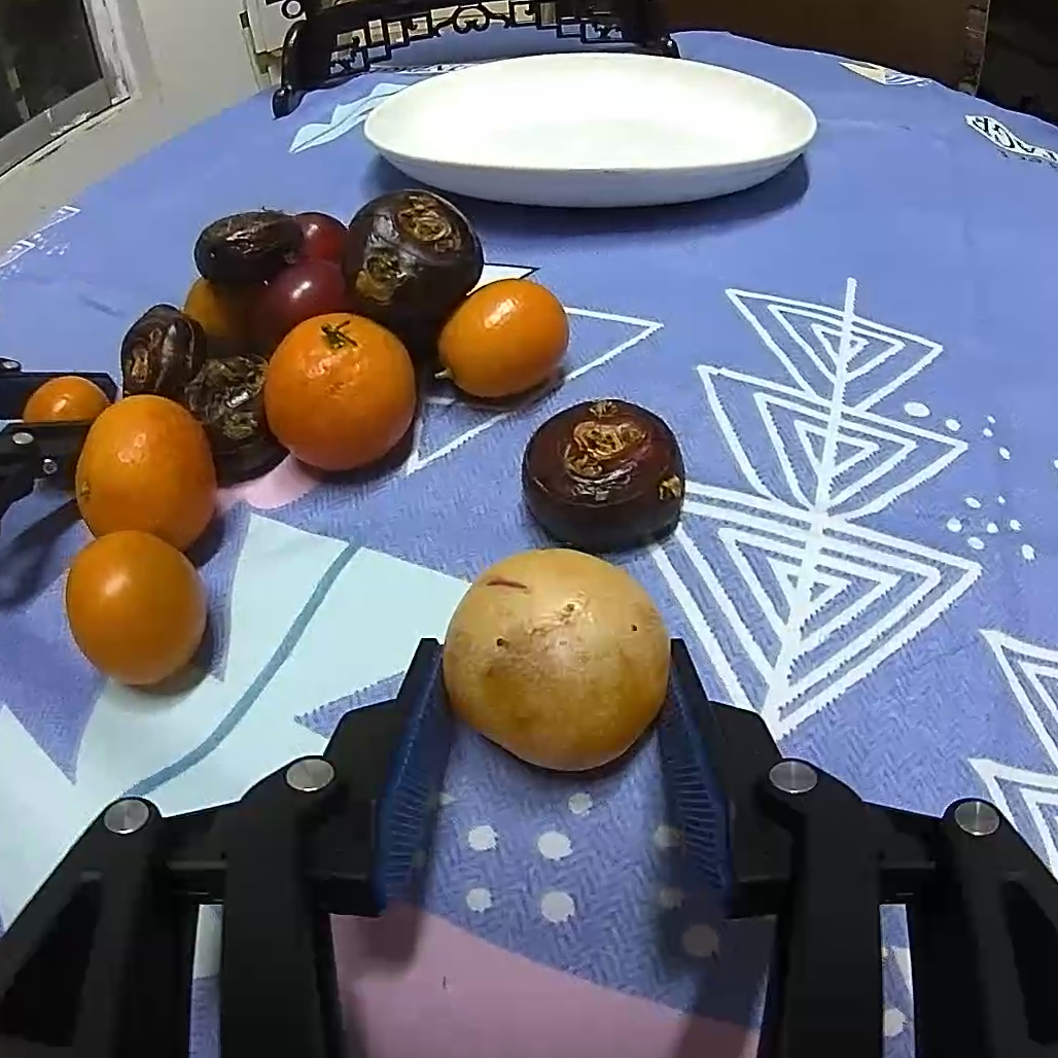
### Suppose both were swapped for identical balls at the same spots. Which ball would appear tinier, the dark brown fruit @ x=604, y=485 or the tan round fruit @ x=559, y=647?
the dark brown fruit

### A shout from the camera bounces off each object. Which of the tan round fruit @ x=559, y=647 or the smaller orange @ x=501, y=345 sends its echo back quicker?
the tan round fruit

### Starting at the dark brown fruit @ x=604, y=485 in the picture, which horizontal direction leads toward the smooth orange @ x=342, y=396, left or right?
left

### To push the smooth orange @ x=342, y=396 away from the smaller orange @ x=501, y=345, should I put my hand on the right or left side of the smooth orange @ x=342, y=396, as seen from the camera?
right

